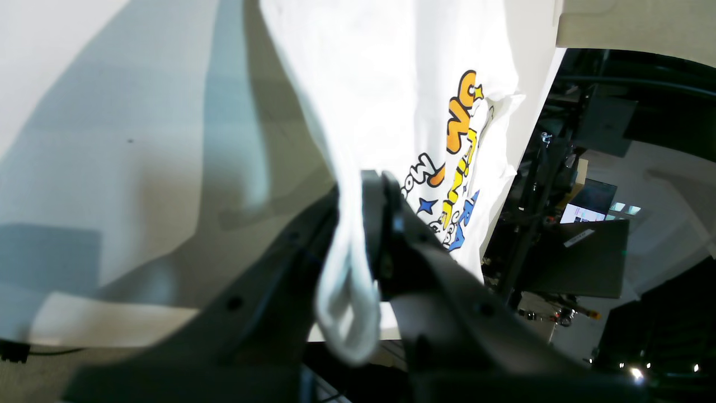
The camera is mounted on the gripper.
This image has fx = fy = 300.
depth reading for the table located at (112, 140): 0.110 meters
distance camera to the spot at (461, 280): 0.072 meters
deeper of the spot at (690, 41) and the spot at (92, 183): the spot at (690, 41)
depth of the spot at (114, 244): 0.119 meters
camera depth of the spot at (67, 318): 0.113 meters
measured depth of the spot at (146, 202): 0.125 meters
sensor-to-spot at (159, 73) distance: 0.116 meters
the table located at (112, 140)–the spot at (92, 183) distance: 0.017 meters
